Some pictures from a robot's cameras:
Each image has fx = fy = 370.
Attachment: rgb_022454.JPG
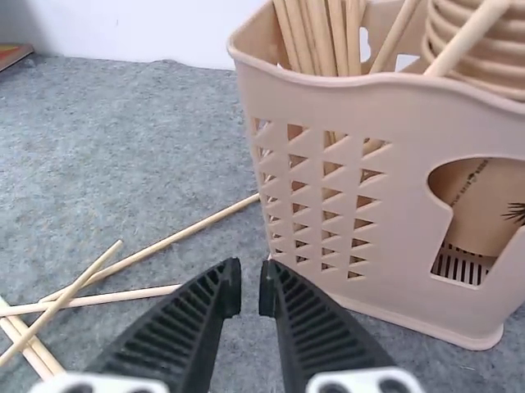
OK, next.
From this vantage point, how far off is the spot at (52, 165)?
36 cm or so.
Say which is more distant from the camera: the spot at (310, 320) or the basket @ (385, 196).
I think the basket @ (385, 196).
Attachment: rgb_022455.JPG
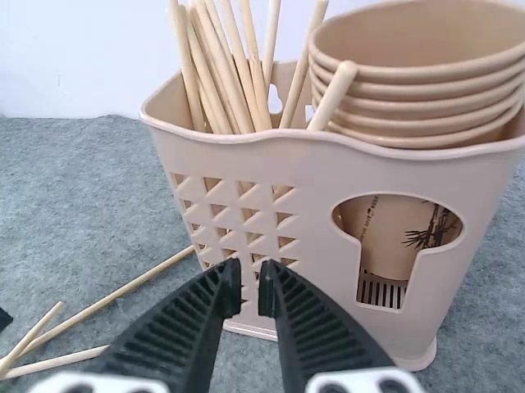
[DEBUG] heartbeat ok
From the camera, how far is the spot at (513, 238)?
The spot at (513, 238) sits about 29 cm away.
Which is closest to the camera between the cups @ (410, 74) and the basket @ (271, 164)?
The cups is closest.
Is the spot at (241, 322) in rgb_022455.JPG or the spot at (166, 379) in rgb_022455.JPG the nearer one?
The spot at (166, 379) in rgb_022455.JPG, it seems.
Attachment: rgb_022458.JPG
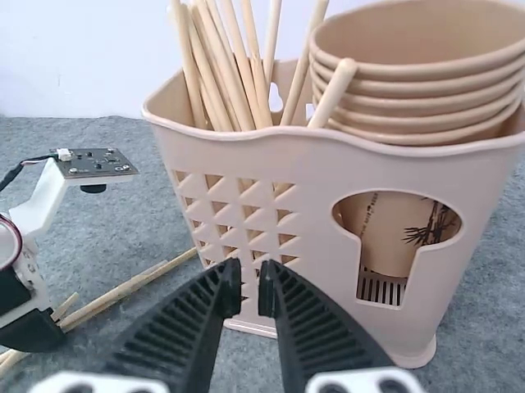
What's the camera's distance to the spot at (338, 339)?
Looks like 9 cm.
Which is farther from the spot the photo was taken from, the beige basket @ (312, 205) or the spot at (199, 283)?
The farther one is the beige basket @ (312, 205).
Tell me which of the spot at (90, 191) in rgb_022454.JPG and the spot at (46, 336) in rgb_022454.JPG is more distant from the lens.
The spot at (90, 191) in rgb_022454.JPG is the more distant one.
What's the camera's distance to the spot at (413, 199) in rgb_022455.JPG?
Estimated at 15 cm.
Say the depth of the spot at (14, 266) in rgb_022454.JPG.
About 28 cm from the camera.
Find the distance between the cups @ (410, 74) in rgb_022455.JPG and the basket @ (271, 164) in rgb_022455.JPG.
About 6 cm apart.
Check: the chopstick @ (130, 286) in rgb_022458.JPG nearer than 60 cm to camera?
Yes
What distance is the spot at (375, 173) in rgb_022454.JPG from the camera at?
It's roughly 16 cm from the lens.
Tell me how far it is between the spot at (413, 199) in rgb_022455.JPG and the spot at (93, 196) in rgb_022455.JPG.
Straight line: 33 cm.
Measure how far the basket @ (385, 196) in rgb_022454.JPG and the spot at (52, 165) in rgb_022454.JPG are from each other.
Straight line: 33 cm.
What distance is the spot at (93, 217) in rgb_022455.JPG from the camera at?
About 35 cm.
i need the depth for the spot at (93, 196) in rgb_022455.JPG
Close to 38 cm.
